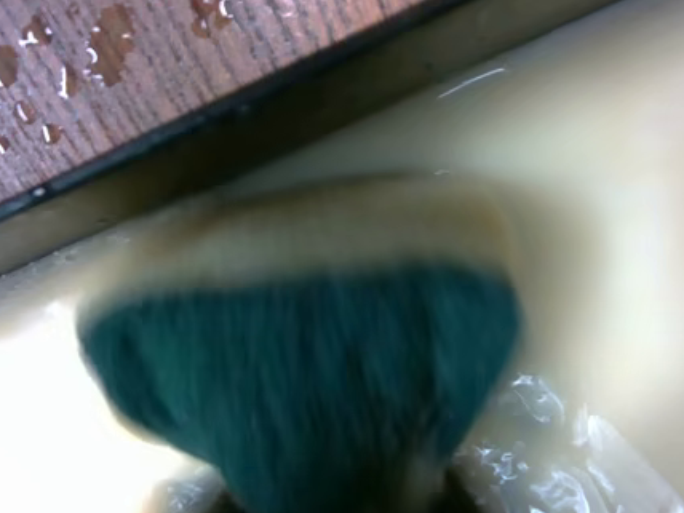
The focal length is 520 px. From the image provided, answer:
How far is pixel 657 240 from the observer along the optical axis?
85 millimetres

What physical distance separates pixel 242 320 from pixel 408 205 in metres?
0.03

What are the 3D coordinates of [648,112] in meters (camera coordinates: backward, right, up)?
(-0.079, 0.047, 0.022)

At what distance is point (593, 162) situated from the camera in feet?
0.27

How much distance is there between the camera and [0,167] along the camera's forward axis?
85 mm

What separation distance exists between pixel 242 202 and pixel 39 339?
4.4 centimetres

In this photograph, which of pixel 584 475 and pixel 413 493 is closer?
pixel 413 493

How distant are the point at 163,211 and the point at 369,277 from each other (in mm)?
36

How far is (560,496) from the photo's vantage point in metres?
0.10

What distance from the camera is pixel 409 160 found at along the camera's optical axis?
83 mm

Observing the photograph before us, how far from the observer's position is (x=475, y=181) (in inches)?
3.29

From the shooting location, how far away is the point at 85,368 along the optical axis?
92 millimetres

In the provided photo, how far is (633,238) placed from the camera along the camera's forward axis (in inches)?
3.34

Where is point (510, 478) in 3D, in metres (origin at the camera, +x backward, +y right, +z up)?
(-0.098, 0.032, -0.043)

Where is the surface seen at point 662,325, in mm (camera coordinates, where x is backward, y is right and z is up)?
(-89, 56, -12)

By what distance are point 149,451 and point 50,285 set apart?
35 mm

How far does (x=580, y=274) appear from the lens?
0.285 feet

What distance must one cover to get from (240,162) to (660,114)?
0.07 m
